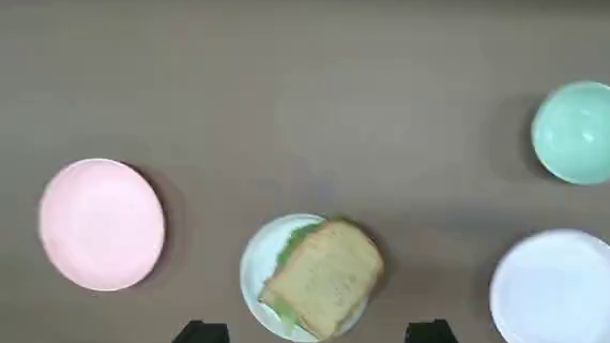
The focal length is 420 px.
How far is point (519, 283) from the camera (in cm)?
56.7
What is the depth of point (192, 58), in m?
0.602
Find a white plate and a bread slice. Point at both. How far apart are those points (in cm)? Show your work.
White plate: pixel (562, 289), depth ≈ 56.1 cm
Bread slice: pixel (332, 271), depth ≈ 53.6 cm
Difference in the image plane ≈ 31.4 cm
Depth difference = 56.1 - 53.6 = 2.5 cm
Straight-line distance = √(difference in the image plane² + depth difference²) = √(31.4² + 2.5²) = 31.5 cm
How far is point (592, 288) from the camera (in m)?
0.555
